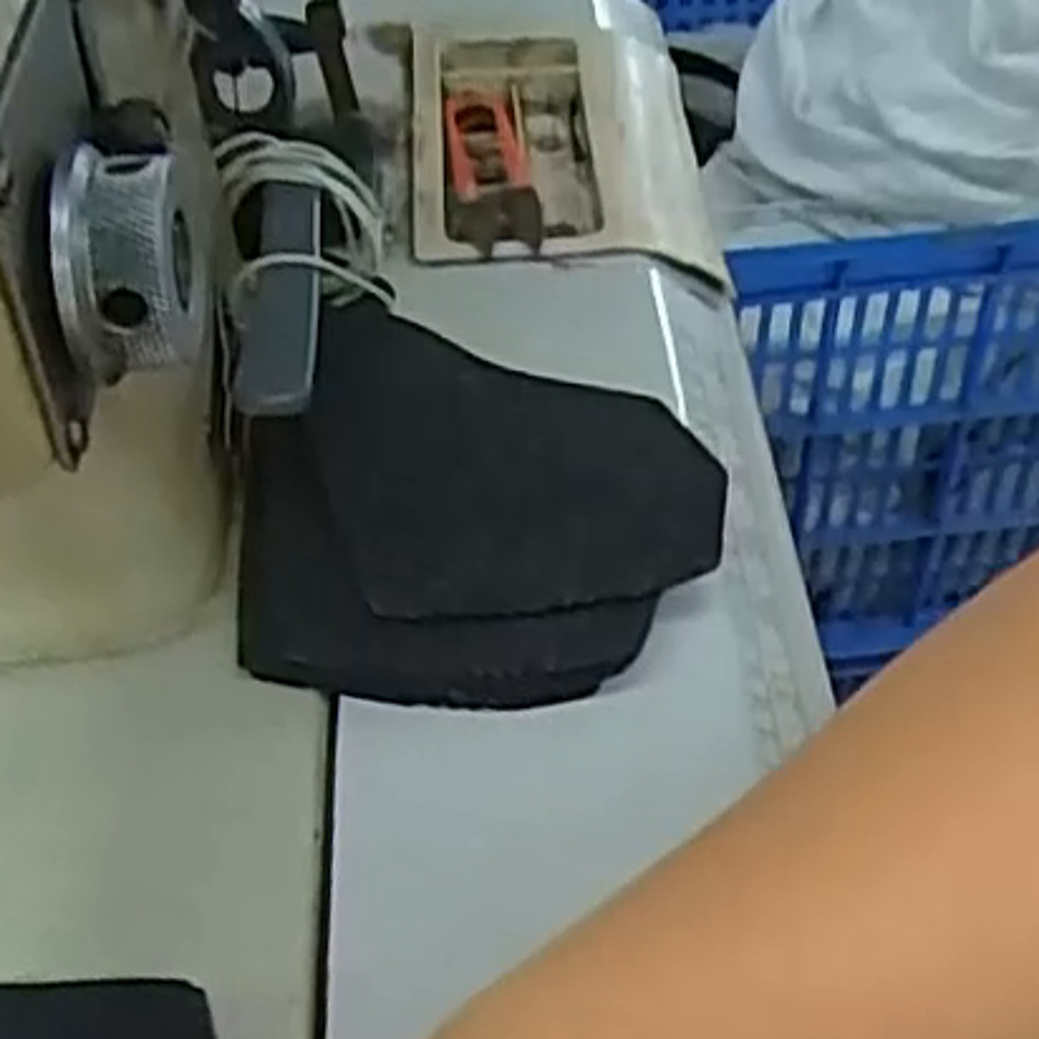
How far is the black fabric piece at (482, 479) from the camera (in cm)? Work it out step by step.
Edge pixels: (242, 497), (724, 497)
True size ~ 12.4 cm
Size in the image = 724 - 242 = 482 px
Focal length ~ 1520 px
Distance from the camera = focal length * true size / size in the image = 1520 * 12.4 / 482 = 39.1 cm
